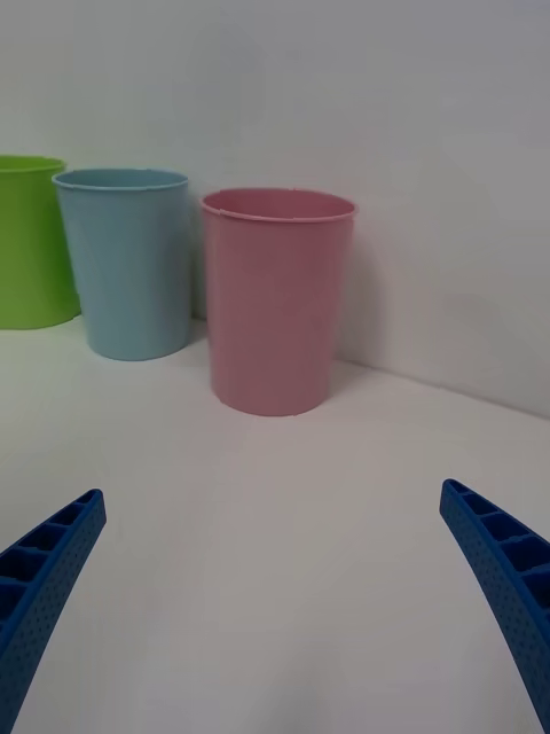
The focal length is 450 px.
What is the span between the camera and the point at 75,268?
1.888 ft

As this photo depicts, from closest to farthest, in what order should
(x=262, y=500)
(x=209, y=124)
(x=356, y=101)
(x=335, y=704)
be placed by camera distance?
(x=335, y=704), (x=262, y=500), (x=356, y=101), (x=209, y=124)

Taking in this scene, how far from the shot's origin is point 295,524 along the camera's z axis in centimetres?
38.6

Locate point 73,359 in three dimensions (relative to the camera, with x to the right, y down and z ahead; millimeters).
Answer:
(-266, -15, 609)

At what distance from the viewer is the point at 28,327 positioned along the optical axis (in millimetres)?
675

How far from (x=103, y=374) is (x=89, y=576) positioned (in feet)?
0.98

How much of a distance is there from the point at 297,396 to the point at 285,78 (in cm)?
36.3

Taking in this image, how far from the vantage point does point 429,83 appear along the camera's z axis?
0.45 metres

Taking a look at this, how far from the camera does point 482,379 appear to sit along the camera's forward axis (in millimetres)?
559

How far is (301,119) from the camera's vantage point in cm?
52.2

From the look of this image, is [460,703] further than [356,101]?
No

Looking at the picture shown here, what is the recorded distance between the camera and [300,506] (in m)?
0.40

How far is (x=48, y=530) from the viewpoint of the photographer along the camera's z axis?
0.12m

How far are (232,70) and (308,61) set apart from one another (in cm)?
9.9

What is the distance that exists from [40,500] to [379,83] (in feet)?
1.74

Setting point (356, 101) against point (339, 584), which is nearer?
point (339, 584)

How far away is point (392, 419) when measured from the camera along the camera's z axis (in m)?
0.53

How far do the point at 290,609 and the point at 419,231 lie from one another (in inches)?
16.40

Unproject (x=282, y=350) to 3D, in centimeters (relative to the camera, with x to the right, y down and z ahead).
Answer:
(1.3, -2.1, 47.6)

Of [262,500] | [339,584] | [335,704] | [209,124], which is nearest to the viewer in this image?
[335,704]

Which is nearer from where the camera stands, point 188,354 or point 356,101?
point 356,101

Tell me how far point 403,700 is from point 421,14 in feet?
1.87

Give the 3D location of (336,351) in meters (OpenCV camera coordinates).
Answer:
(0.094, -0.027, 0.644)
